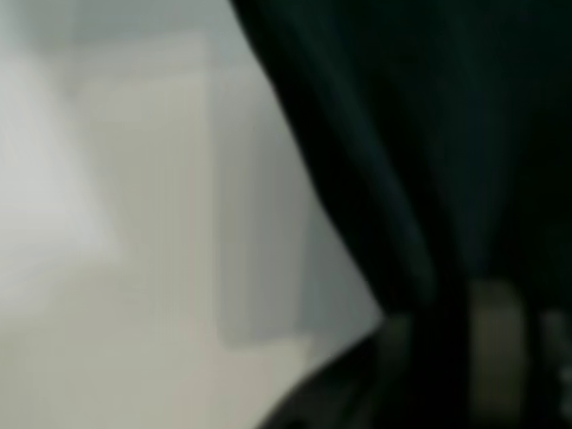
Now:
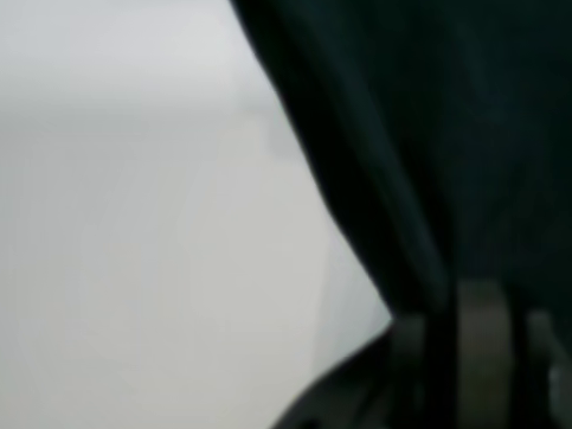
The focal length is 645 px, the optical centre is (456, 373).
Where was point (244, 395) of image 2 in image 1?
[167, 390]
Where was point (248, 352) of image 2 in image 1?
[177, 323]
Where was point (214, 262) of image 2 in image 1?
[135, 171]
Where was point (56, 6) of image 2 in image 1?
out of view
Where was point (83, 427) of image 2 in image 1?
out of view
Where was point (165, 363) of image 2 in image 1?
[45, 325]
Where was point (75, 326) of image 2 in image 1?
out of view
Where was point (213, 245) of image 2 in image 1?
[135, 144]
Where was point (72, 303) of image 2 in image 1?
out of view
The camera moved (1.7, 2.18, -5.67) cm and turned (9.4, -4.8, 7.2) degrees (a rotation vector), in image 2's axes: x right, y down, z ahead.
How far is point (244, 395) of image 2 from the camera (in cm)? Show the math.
In image 1: (167, 390)
Lens distortion: small
Without the rotation = (167, 390) rotated by (-9.4, 4.8, -7.2) degrees = (235, 527)
Disparity in y = 527 - 395 = 132 px
Pixels from centre = 527 - 373 = 154 px
Depth = (focal length · move down - pixels from centre · move ahead) / disparity = (645 · 2.18 - 154 · (-5.67)) / 132 = (1406.1 - (-873.18)) / 132 = 2279.28 / 132 = 17.3 cm
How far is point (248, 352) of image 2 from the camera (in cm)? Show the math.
In image 1: (177, 323)
Lens distortion: small
Without the rotation = (177, 323) rotated by (-9.4, 4.8, -7.2) degrees = (240, 460)
Disparity in y = 460 - 352 = 108 px
Pixels from centre = 460 - 373 = 87 px
Depth = (focal length · move down - pixels from centre · move ahead) / disparity = (645 · 2.18 - 87 · (-5.67)) / 108 = (1406.1 - (-493.29)) / 108 = 1899.39 / 108 = 17.6 cm
